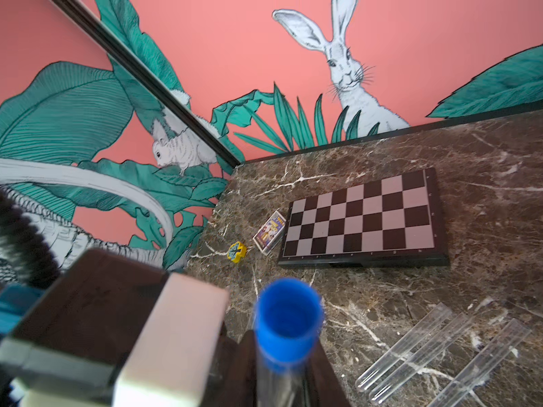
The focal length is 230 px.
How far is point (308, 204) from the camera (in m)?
0.49
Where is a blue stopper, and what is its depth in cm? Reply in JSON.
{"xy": [302, 318], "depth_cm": 5.8}
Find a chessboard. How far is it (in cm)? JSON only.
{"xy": [375, 224], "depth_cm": 37.4}
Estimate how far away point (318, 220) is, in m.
0.45
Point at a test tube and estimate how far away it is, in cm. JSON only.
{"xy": [440, 312], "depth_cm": 28.7}
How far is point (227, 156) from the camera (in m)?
0.87
